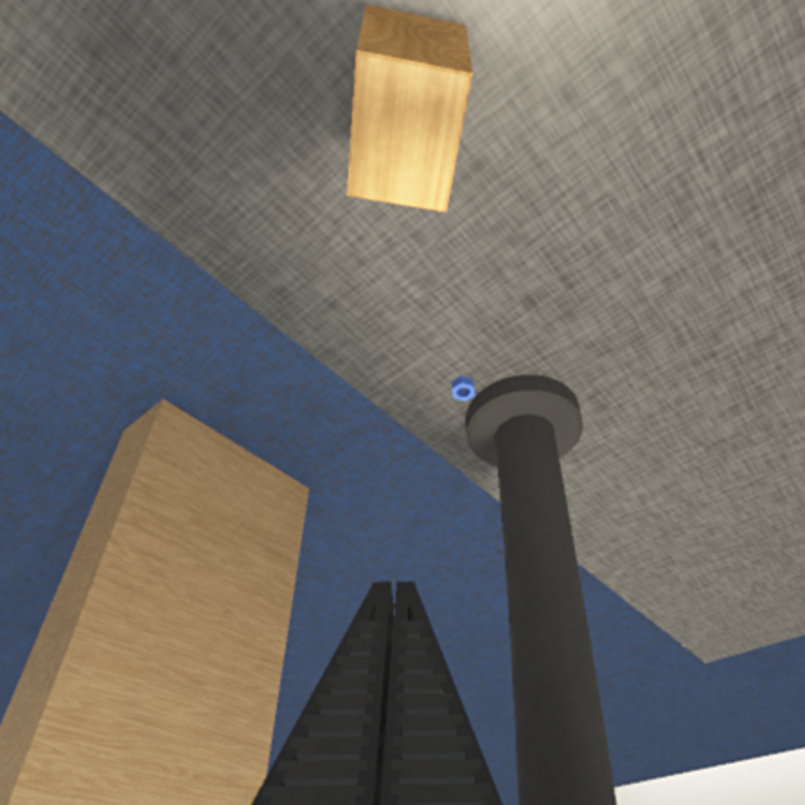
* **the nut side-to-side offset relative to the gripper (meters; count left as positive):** -0.022
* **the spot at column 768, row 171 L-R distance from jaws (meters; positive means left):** -0.193
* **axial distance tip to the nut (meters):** 0.280
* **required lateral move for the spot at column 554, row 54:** right
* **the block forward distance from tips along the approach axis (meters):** 0.221
